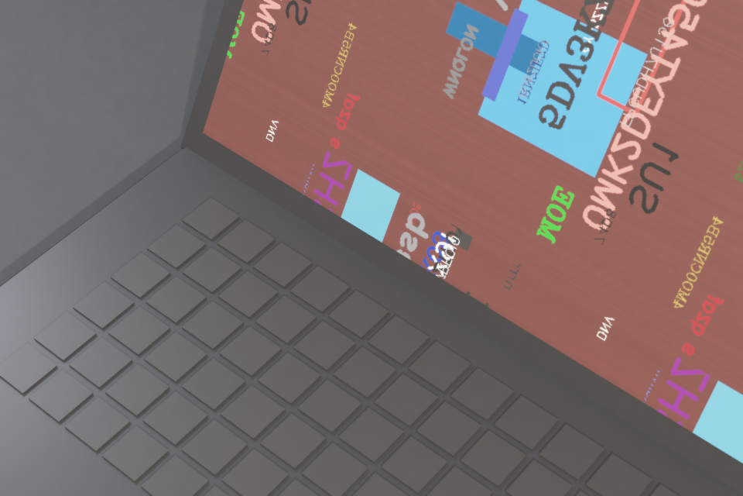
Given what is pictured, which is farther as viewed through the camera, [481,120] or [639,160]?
[481,120]

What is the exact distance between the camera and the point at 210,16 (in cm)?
66.1

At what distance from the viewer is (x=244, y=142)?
567 mm

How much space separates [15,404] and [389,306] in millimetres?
139

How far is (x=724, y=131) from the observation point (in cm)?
45.6

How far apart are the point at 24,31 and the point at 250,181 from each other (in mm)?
159

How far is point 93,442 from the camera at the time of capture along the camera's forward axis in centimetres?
48.7

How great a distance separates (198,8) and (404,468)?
0.279 m

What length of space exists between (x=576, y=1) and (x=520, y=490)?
0.165 metres

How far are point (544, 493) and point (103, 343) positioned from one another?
167 mm

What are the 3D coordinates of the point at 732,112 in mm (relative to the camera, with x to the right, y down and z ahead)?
(115, -43, 454)

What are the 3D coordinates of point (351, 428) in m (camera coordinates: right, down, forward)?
(-0.007, 0.062, 0.490)

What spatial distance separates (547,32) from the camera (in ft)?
1.595

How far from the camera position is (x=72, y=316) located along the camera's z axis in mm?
524

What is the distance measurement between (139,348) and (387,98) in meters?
0.129

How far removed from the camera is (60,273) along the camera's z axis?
540mm

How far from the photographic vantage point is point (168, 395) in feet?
1.644

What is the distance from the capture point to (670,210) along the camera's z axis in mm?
470

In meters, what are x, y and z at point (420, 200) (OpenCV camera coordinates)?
(0.018, -0.018, 0.525)

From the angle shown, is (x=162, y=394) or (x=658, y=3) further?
(x=162, y=394)
